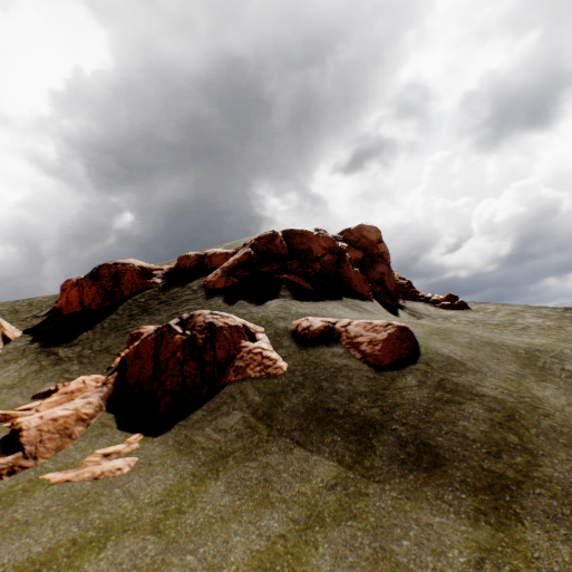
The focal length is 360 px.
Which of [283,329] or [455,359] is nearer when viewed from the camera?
[455,359]

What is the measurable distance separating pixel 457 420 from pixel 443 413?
1.40ft

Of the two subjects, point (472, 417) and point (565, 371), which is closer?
point (472, 417)

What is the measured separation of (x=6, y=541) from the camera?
23.6ft

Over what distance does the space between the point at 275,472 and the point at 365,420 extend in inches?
119

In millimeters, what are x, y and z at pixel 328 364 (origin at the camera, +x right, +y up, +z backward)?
(1552, -2926, -13527)

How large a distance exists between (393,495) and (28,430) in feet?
34.6

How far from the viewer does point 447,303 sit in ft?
109

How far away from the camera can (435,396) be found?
37.5 feet

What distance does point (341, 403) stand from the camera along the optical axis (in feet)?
37.9

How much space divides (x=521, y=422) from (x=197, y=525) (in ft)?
29.6

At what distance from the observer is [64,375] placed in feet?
54.4

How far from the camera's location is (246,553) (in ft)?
23.6

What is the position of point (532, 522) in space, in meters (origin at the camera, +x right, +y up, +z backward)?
(5.04, -4.86, -7.75)

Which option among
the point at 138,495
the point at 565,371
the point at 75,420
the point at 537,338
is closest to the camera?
the point at 138,495

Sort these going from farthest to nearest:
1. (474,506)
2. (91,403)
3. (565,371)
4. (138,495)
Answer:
(565,371)
(91,403)
(138,495)
(474,506)

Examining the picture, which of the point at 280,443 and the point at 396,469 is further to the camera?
the point at 280,443

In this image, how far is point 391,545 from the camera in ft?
24.2

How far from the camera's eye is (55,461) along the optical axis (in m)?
10.2

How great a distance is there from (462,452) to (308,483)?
157 inches

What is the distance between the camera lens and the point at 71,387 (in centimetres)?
1458

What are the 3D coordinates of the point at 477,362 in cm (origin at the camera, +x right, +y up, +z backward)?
(704, -284, -1366)

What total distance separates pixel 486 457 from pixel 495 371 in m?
4.88
